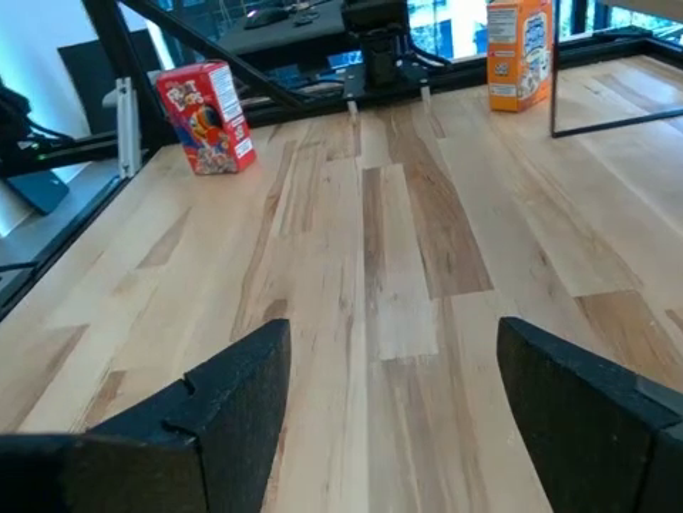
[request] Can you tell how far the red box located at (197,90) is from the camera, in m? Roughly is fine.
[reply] about 0.52 metres
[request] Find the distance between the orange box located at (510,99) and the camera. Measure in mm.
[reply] about 555 millimetres
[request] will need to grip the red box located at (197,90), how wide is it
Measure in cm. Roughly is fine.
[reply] about 9 centimetres
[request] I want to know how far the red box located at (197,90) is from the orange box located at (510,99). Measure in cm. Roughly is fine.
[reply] about 37 centimetres
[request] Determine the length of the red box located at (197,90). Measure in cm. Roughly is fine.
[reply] about 12 centimetres
